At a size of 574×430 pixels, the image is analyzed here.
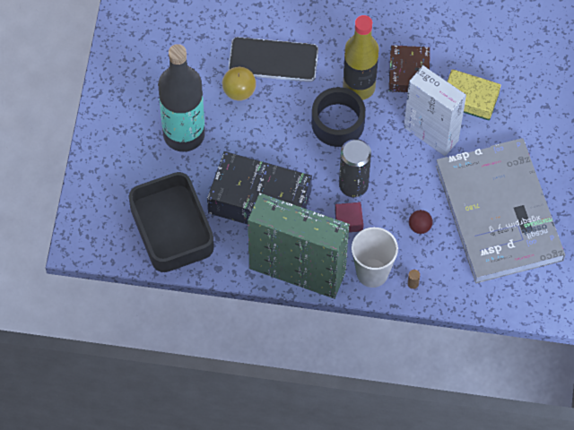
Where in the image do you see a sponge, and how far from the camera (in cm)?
(476, 93), 402.9 cm

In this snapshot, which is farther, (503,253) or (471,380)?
(471,380)

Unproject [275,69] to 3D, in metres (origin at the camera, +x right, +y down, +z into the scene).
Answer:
(-0.020, -0.265, 4.079)

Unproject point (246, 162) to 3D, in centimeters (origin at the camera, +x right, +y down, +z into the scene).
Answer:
(-7.2, -9.2, 393.6)

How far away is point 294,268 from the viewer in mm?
3842

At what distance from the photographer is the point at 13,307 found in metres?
4.91

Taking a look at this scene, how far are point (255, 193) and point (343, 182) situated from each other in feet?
0.52

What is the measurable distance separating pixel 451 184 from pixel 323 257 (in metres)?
0.33

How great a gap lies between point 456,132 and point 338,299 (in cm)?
36.9

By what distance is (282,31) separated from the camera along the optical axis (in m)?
4.12

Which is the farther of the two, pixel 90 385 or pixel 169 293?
pixel 169 293

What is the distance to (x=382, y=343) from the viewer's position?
4.88m

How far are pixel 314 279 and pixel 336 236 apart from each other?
0.15m

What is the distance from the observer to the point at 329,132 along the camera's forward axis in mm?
3981

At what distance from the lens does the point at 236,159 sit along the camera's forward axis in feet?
12.92

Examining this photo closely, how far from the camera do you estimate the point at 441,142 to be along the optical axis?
398.1cm

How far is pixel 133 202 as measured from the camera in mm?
3923

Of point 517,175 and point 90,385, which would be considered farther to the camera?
point 517,175

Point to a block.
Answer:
(350,215)
